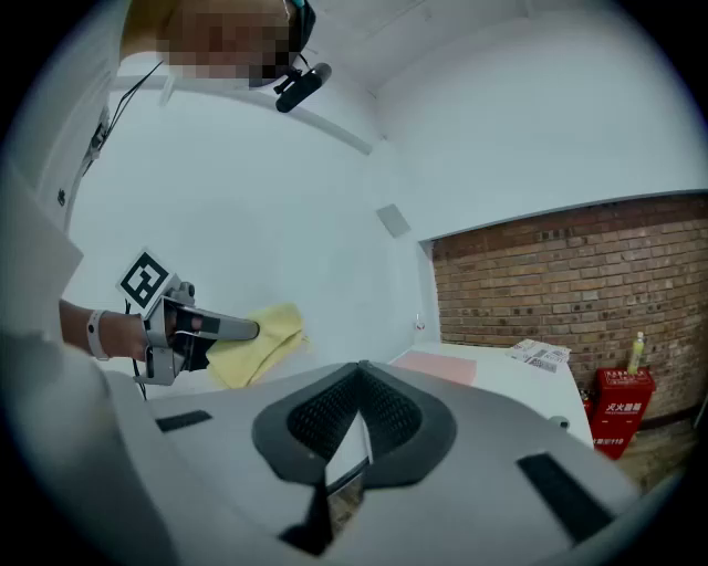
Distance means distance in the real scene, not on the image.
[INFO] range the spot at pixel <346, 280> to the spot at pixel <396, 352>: 0.57 m
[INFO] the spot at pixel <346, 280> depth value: 0.83 m
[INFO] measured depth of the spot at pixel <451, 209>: 0.87 m
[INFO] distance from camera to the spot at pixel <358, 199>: 0.96 m
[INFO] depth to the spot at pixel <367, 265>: 0.94 m
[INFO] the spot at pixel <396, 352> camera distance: 1.00 m
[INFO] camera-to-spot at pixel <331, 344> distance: 0.72 m
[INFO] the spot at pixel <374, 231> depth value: 1.01 m
